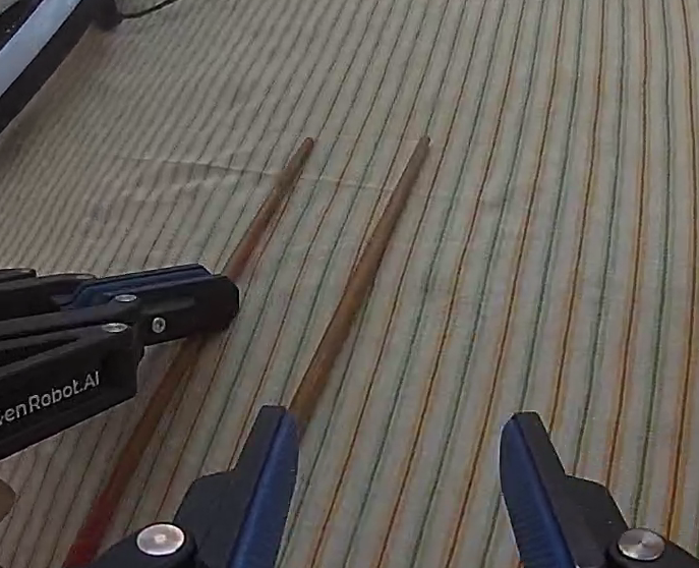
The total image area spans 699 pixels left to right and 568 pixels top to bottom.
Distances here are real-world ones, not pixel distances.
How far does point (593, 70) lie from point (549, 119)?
0.03m

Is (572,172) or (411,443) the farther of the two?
(572,172)

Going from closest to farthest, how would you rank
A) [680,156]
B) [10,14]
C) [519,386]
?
[519,386] → [680,156] → [10,14]

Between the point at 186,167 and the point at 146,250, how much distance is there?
0.04 m

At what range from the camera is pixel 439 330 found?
19.1 cm

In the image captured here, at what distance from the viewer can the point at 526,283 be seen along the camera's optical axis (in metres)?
0.19

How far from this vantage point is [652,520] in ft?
0.46

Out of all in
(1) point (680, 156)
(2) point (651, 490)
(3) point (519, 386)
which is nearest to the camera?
(2) point (651, 490)

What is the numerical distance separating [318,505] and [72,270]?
6.33 inches

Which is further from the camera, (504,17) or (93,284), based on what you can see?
(504,17)

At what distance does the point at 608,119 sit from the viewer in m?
0.21

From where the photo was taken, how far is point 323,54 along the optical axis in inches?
11.19

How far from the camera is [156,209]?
0.26 meters

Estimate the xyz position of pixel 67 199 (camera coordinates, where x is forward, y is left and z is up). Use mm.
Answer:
(290, 142, 41)

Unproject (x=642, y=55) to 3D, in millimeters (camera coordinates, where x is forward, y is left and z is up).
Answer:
(223, -119, 93)

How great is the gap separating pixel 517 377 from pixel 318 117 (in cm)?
14.4

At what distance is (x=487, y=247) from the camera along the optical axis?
20.1 cm

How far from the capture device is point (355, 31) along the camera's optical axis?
287 millimetres

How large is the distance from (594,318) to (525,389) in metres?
0.03

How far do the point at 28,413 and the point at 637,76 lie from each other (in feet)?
0.77

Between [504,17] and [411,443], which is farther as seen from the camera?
[504,17]

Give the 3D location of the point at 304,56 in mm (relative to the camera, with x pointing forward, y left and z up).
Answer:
(289, 23, 110)

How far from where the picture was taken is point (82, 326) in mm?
150
